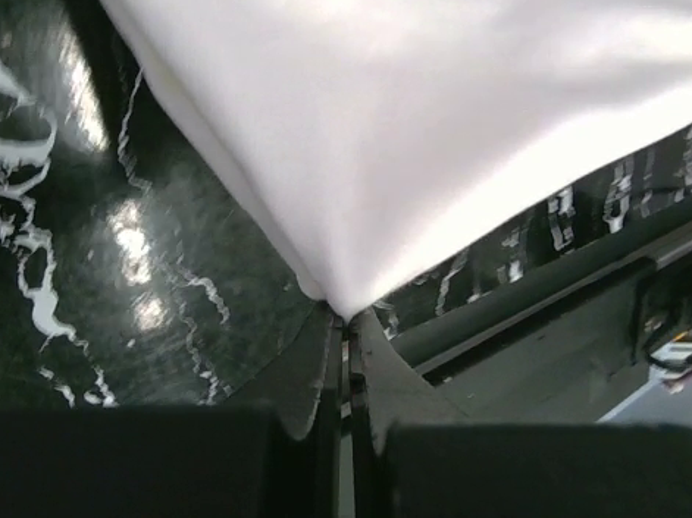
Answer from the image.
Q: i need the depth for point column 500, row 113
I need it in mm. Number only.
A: 182
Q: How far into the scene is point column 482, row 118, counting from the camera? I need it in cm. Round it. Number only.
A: 18
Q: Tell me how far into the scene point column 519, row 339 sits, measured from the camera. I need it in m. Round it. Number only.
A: 0.37
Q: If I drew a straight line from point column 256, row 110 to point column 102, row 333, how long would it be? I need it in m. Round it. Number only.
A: 0.11
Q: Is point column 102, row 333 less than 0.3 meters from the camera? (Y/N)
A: Y
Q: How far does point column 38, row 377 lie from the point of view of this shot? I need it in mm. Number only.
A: 204
